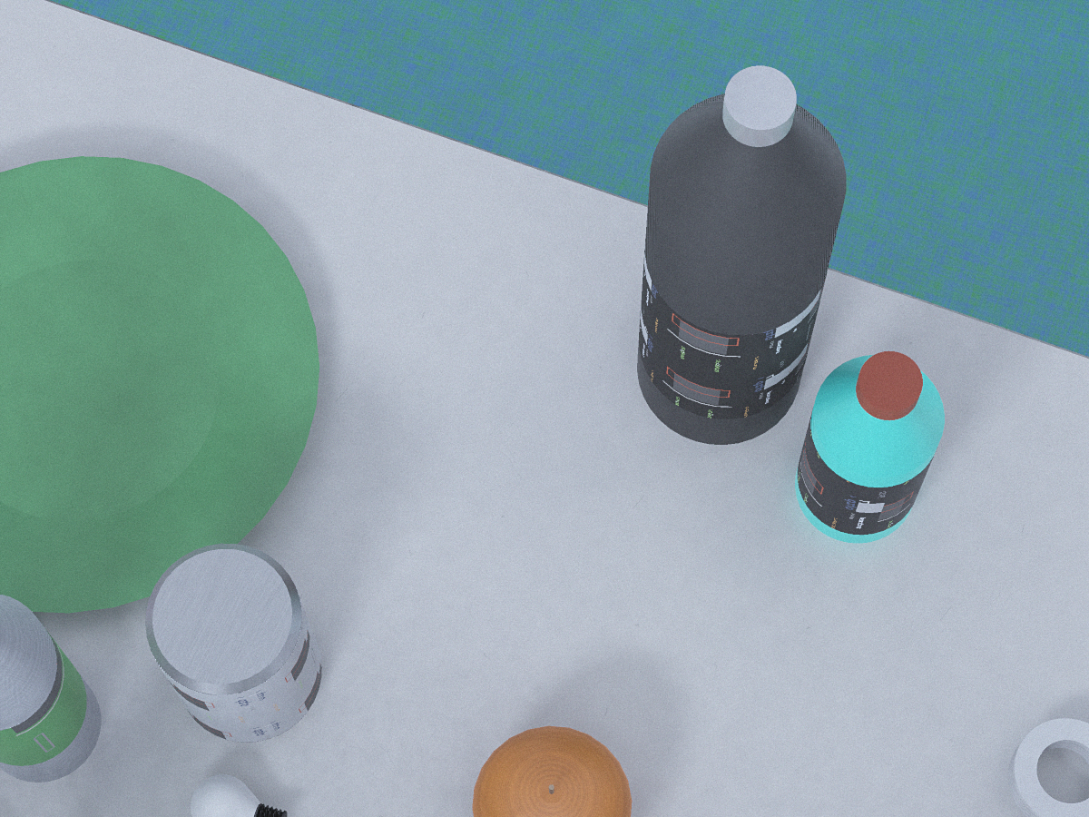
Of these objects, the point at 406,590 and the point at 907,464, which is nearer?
the point at 907,464

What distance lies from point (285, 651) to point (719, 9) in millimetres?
1093

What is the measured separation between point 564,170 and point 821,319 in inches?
29.90

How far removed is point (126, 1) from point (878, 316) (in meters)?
1.005

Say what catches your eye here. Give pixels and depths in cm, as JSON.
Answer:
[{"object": "can", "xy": [234, 642], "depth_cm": 115.9}]

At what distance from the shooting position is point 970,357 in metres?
1.323

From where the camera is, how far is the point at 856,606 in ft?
4.184

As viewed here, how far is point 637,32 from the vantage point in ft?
6.915

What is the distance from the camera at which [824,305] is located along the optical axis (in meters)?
1.334

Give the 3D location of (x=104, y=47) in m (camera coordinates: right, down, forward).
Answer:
(-0.248, -0.204, 1.393)

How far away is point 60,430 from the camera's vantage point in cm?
130.9

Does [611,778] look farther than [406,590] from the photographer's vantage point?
No

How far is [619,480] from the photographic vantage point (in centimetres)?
130.1

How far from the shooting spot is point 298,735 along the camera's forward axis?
4.117 feet

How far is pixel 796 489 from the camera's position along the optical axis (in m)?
1.294

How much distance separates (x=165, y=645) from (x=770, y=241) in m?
0.342

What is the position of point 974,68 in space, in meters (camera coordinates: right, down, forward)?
(0.364, -0.288, 2.092)
